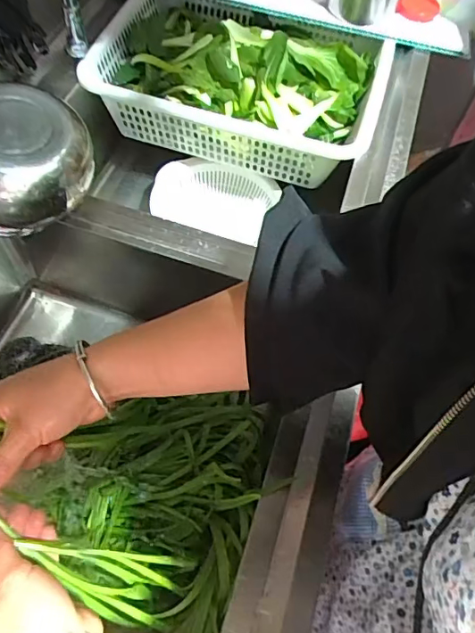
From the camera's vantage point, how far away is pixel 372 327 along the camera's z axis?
12.91 inches

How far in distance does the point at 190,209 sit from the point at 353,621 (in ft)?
2.12

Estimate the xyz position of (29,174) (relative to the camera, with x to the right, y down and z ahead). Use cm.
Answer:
(-21.6, -14.8, 52.6)

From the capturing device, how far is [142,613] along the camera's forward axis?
1.474 ft

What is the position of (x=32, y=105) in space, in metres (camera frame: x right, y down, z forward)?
(-0.223, -0.230, 0.547)

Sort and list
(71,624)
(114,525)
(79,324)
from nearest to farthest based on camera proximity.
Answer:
(71,624), (114,525), (79,324)

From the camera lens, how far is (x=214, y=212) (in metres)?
0.90

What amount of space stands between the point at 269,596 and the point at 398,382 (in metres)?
0.23

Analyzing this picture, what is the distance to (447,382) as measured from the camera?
0.27m

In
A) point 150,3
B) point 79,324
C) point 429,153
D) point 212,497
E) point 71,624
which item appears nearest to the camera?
point 71,624

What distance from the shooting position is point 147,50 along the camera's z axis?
78.5 cm

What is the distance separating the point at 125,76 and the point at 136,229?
0.36 m

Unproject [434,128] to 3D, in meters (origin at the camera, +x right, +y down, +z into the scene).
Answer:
(0.415, -0.398, 1.087)

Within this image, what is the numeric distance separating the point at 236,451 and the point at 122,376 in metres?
0.23

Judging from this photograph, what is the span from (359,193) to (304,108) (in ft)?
0.66

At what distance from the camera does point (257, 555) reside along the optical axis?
45.6 cm

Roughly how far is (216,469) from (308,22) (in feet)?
2.51

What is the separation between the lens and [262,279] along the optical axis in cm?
36.6

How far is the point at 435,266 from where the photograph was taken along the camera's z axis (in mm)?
273

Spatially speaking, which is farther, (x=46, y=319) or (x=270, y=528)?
(x=46, y=319)

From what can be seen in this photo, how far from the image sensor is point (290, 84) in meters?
0.80

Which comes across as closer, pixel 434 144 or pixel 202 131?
pixel 202 131

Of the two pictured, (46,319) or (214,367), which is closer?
(214,367)
